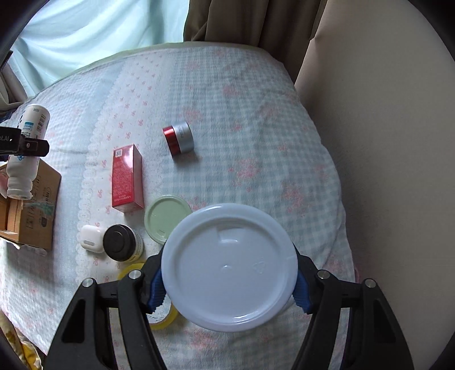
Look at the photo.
Which of the red carton at [126, 178] or the white round jar at [229, 266] is the shorter distance from the camera? Tell me briefly.
=> The white round jar, it seems.
How wide is the red-and-silver jar at [179, 138], for grasping purposes? Tell me briefly.
=> roughly 4.1cm
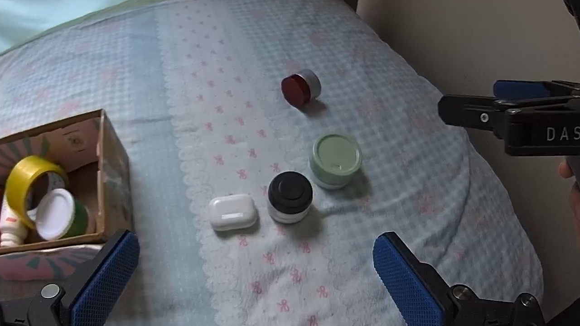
Which of the pale green lid at [335, 161] or the open cardboard box at [112, 166] is the shorter distance from the camera? Tell me briefly.
=> The open cardboard box, it seems.
How wide is the black lid at [290, 197], for grasping purposes? Tell me briefly.
=> roughly 5.2cm
